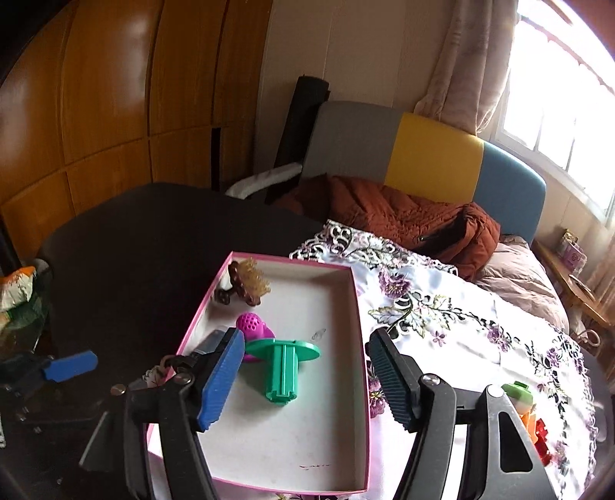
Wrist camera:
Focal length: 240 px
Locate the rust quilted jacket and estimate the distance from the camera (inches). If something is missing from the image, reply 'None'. (404,219), 27.6 inches
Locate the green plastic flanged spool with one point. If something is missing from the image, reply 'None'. (285,365)
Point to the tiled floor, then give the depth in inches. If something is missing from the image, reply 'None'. None
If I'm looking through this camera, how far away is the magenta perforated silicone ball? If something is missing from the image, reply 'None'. 9.2 inches
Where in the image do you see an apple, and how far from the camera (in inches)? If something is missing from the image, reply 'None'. None
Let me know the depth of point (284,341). 8.9 inches
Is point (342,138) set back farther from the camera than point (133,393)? yes
